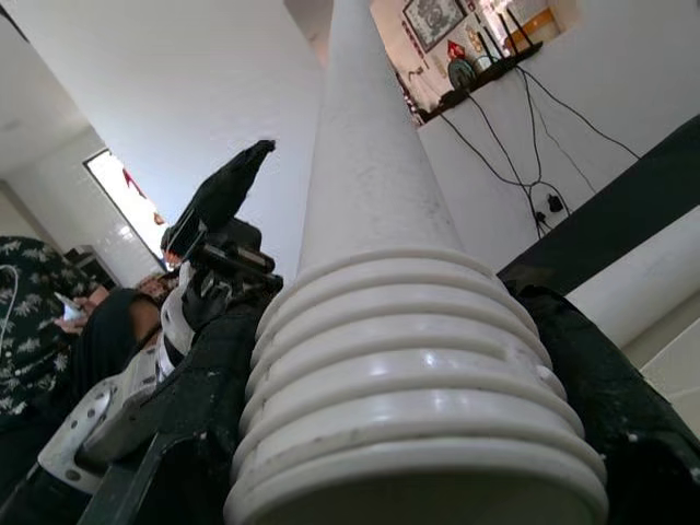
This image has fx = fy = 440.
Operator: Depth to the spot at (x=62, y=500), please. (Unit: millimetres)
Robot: It's 259 mm away.
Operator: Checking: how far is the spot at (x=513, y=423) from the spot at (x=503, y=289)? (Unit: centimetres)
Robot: Best guess: 2.2 cm.
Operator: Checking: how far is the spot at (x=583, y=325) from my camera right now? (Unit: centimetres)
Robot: Depth: 7.5 cm.
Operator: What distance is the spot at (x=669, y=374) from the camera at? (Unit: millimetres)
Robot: The camera is 206 mm from the spot at (x=669, y=374).
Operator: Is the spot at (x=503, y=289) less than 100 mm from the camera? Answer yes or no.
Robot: yes
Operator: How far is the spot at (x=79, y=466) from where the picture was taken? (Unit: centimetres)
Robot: That's 25.7 cm.
